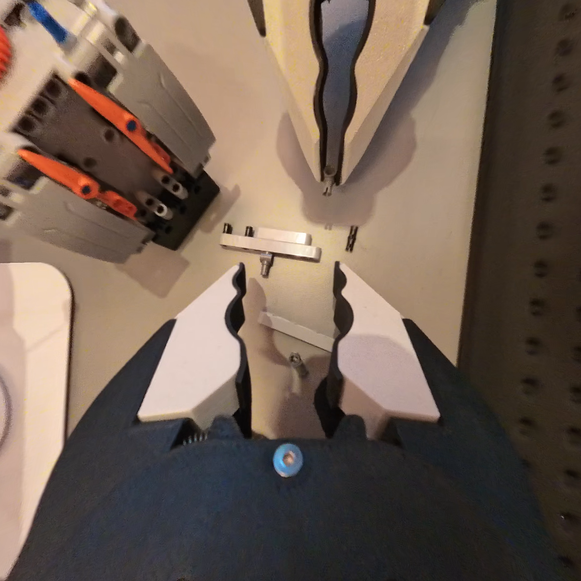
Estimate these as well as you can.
Tell me how far into the scene the grey beam assembly at pixel (270, 245) sits, measured from the camera. (in inches) Answer in a sentence. -> Its depth is about 6.6 inches.
Tell me how far into the scene the loose black pin at pixel (351, 238) sits, measured from the camera. (in inches) Answer in a sentence. -> Its depth is about 6.4 inches.
Tell me how far into the scene point (471, 415) sits, measured from the camera. (in inches) Answer in a sentence. -> Its depth is about 2.4 inches.
Tell me how far into the scene point (244, 117) sits, measured from the camera. (in inches) Answer in a sentence. -> Its depth is about 7.1 inches.
Tell me how far into the scene point (282, 206) sits, measured from the camera. (in inches) Answer in a sentence. -> Its depth is about 6.8 inches.
Tell me how far into the scene point (273, 277) sits, measured from the camera. (in inches) Answer in a sentence. -> Its depth is about 6.8 inches.
I'm checking: point (508, 543) further than 0.91 inches from the camera? -> yes
Report the depth value at point (411, 403). (in inches) Tell me briefly. -> Estimated at 2.5 inches.
